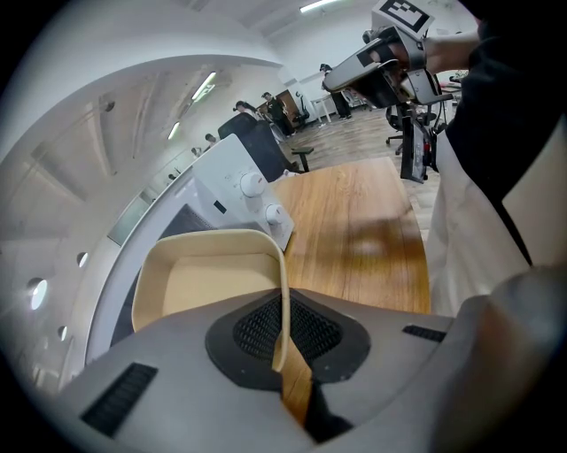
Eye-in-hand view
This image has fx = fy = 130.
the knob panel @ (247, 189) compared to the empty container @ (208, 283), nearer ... empty container
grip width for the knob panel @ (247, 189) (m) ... 0.04
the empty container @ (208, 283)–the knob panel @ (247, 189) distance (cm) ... 14
